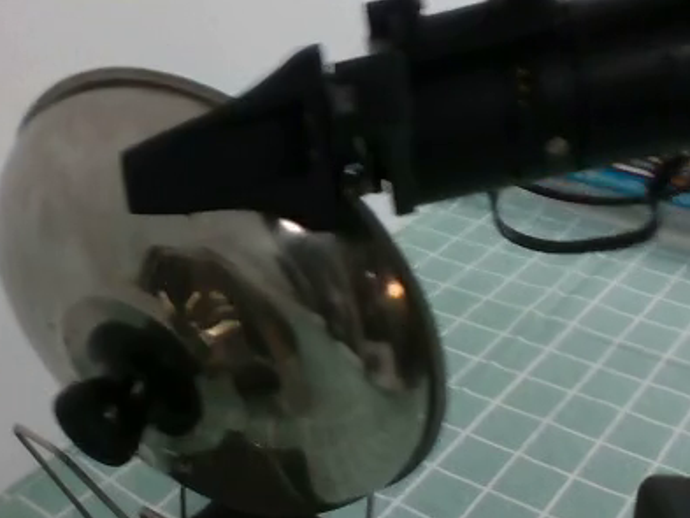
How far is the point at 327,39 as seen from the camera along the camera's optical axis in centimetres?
89.2

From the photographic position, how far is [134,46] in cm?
69.6

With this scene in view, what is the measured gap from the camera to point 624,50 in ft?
0.99

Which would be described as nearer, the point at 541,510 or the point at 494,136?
the point at 494,136

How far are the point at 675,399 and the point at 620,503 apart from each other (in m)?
0.15

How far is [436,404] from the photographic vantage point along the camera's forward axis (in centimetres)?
35.5

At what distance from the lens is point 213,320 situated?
367 millimetres

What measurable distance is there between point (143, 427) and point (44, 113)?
4.84 inches

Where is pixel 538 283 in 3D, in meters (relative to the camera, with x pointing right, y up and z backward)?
(0.176, -0.023, -0.977)

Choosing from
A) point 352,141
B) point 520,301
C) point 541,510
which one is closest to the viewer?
point 352,141

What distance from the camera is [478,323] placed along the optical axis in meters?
0.90

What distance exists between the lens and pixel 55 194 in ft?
1.22

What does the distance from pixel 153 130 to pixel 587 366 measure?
23.09 inches

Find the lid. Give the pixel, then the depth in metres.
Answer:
(239, 359), 0.371 metres

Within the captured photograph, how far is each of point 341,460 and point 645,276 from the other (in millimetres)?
677

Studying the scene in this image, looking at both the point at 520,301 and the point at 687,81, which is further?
the point at 520,301

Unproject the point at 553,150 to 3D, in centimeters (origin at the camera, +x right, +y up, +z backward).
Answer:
(6.0, 3.2, -31.1)

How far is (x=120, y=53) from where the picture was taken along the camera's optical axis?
2.253ft
